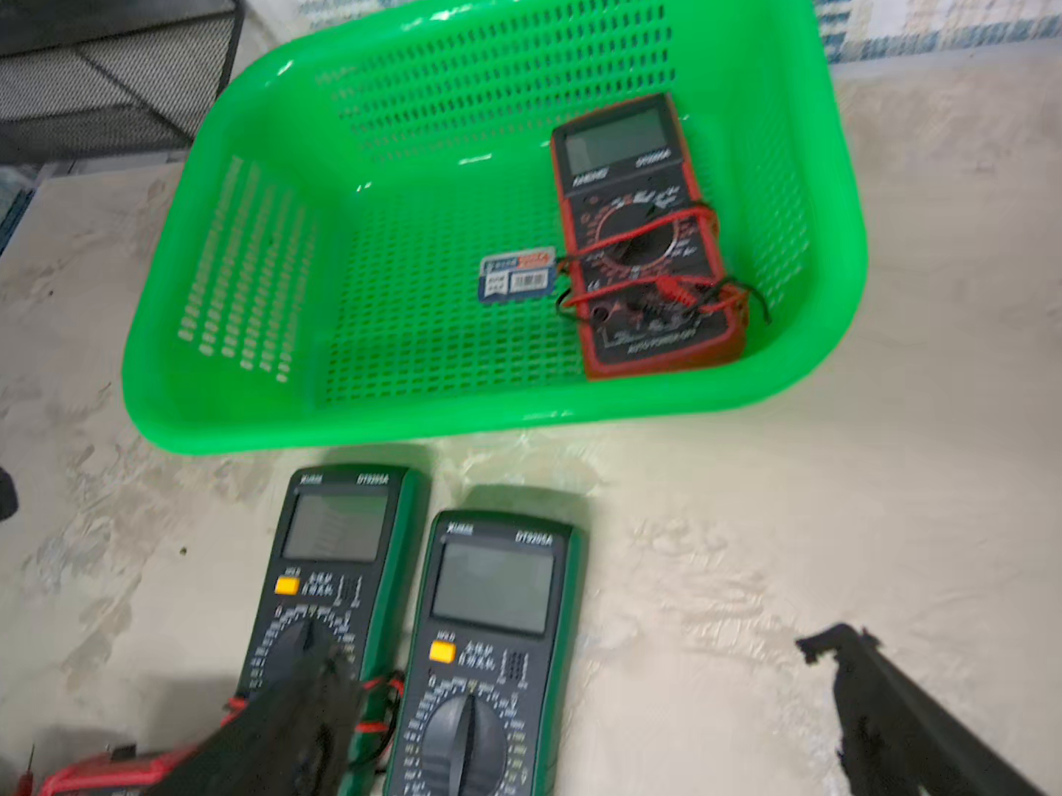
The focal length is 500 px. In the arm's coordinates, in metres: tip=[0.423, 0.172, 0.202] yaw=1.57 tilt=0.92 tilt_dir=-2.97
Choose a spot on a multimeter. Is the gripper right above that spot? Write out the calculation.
Multimeter: at (502, 577)
Spot straight below the gripper: (668, 652)
Gap right in the picture ≈ -0.083 m
Gap up in the picture ≈ 0.033 m
Picture right, in the arm's axes = (cos(yaw), sin(yaw)) = (cos(1.57), sin(1.57)) = (0.001, 1.000)
Picture up, in the arm's axes = (-sin(yaw), cos(yaw)) = (-1.000, 0.001)
Move = gap right × picture right + gap up × picture up = -0.083 × (0.001, 1.000) + 0.033 × (-1.000, 0.001) = (-0.033, -0.083) m
Target = tip + move = (0.423, 0.172) + (-0.033, -0.083) = (0.390, 0.089) m
Length of the move = √((-0.033)² + (-0.083)²) = 0.089 m
Lined up (within 0.02 m)? 0.089 ≥ 0.02, so no
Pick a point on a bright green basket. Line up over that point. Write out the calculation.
Bright green basket: at (369, 168)
Spot straight below the gripper: (668, 652)
Gap right in the picture ≈ -0.218 m
Gap up in the picture ≈ 0.328 m
Picture right, in the arm's axes = (cos(yaw), sin(yaw)) = (cos(1.57), sin(1.57)) = (0.001, 1.000)
Picture up, in the arm's axes = (-sin(yaw), cos(yaw)) = (-1.000, 0.001)
Move = gap right × picture right + gap up × picture up = -0.218 × (0.001, 1.000) + 0.328 × (-1.000, 0.001) = (-0.328, -0.218) m
Target = tip + move = (0.423, 0.172) + (-0.328, -0.218) = (0.095, -0.046) m
Length of the move = √((-0.328)² + (-0.218)²) = 0.394 m
Already lined up (within 0.02 m)? 0.394 ≥ 0.02, so no
